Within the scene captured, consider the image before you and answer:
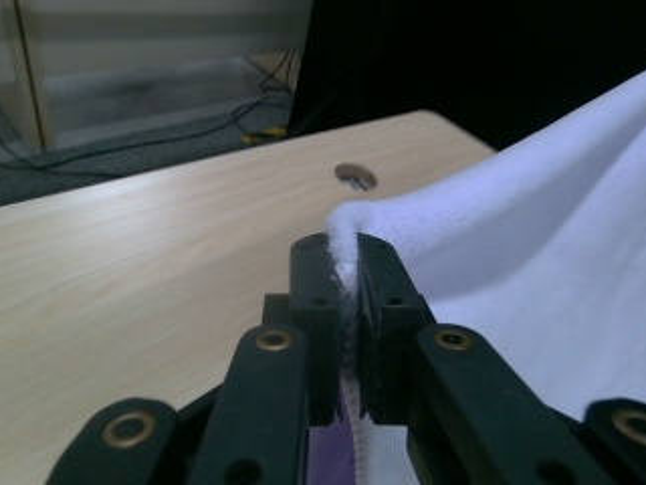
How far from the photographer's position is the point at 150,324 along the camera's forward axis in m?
0.287

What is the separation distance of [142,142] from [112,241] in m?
1.317

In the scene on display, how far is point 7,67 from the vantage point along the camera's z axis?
112.4 centimetres

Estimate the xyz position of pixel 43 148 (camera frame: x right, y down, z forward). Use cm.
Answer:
(-88.6, -29.8, 133.1)

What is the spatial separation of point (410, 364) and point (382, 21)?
4.207ft

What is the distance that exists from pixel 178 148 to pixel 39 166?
446mm

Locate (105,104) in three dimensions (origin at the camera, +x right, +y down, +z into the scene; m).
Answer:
(-0.824, -0.525, 1.610)

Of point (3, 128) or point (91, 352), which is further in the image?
point (3, 128)

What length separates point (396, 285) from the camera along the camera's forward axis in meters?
0.086

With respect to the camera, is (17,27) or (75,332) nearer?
(75,332)

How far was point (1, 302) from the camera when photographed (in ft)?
0.882

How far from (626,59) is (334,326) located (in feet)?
3.571

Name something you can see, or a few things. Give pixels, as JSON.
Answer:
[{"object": "cloth", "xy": [566, 251]}]

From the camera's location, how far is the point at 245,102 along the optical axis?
1909mm

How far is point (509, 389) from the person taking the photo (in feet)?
0.200

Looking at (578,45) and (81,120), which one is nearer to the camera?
(578,45)

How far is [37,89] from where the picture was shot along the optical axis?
122.4 centimetres

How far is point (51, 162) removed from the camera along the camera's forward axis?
1309 mm
